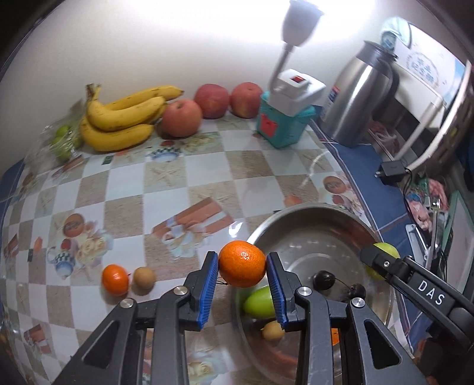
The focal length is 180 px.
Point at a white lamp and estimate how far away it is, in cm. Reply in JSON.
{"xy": [296, 88], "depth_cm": 19.5}
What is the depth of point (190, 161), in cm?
27.5
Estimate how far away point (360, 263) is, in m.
0.226
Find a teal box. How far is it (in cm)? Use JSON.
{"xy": [281, 124], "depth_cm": 27.5}
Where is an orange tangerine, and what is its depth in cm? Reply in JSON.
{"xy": [242, 263], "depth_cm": 11.0}
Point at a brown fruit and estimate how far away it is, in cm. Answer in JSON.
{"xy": [144, 277], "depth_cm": 16.7}
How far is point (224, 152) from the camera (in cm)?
29.4
